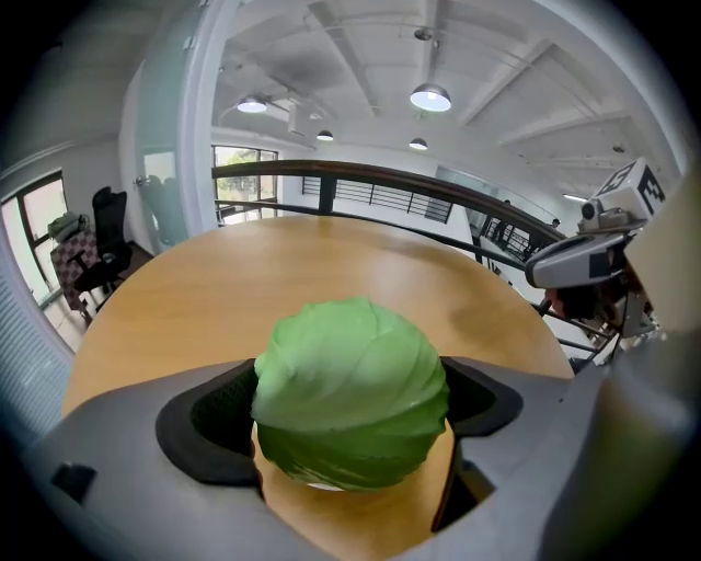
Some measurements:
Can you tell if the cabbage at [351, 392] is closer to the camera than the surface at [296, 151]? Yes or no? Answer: Yes
